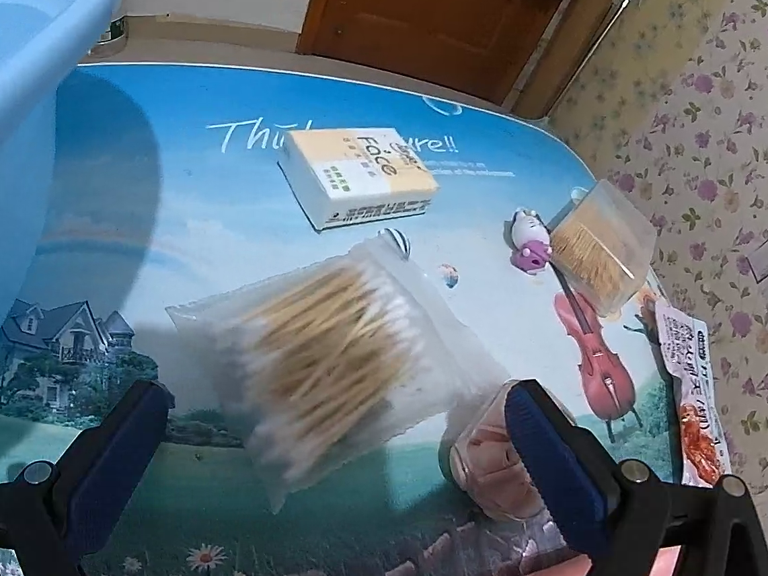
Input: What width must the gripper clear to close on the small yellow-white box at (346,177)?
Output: 0.064 m
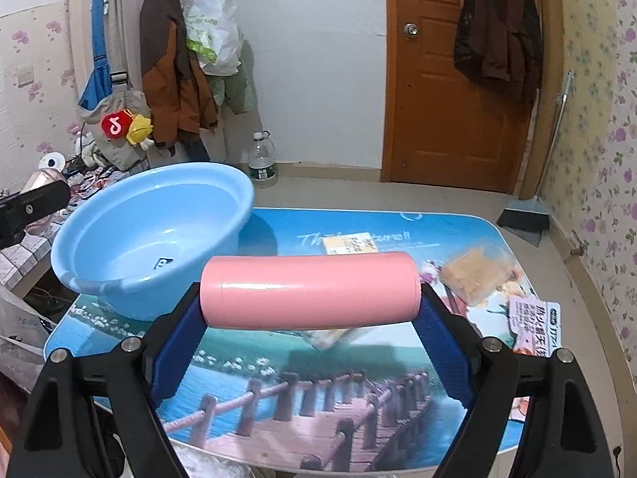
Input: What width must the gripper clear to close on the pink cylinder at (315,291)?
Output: 0.029 m
